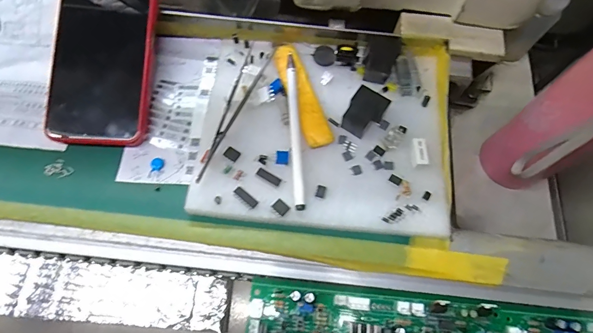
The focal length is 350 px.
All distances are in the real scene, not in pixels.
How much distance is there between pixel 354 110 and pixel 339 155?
0.119 ft

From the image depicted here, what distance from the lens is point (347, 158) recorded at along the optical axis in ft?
0.887

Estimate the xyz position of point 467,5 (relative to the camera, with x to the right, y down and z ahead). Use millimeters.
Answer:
(175, -165, 362)

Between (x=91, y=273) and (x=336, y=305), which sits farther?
(x=91, y=273)

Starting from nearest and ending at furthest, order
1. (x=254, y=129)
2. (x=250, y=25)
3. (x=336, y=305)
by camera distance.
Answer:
(x=336, y=305)
(x=254, y=129)
(x=250, y=25)

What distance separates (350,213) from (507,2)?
28.0 cm

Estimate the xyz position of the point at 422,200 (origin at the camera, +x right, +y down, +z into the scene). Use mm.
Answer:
(92, 25, 256)

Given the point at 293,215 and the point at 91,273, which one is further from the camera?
the point at 91,273

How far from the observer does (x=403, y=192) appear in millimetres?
258

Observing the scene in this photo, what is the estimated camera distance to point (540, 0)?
13.79 inches

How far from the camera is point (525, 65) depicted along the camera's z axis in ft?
1.491

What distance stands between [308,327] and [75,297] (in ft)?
0.802

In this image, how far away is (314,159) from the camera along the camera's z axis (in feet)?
0.877

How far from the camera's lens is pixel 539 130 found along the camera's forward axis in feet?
1.030

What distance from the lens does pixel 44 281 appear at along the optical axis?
34.8cm

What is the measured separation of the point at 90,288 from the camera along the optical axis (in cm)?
34.5

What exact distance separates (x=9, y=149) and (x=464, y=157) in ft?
1.432

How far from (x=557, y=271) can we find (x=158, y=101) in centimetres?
33.0

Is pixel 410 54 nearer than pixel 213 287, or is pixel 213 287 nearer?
pixel 410 54

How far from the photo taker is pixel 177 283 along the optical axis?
1.120 ft

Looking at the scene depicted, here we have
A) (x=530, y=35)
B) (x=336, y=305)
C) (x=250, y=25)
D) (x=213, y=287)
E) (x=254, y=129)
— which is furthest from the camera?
(x=530, y=35)

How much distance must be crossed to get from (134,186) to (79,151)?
0.055 meters

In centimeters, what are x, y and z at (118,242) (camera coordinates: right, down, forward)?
(-12.7, 5.5, 25.4)
